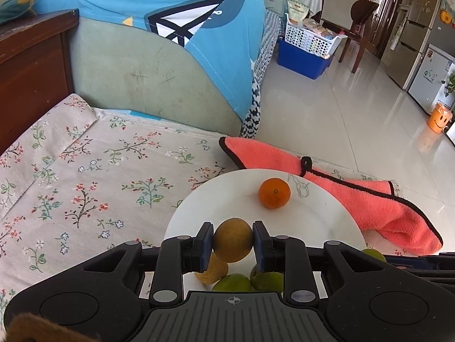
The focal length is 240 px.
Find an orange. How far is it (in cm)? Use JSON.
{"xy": [274, 193], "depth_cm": 23.6}
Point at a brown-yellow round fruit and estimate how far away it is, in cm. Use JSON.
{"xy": [233, 239], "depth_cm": 12.9}
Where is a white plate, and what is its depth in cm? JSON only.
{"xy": [316, 220], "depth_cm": 24.5}
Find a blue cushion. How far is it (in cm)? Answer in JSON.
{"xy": [158, 21], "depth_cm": 25.6}
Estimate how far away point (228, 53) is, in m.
0.28
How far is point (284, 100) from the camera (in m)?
1.20
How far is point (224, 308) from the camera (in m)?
0.05
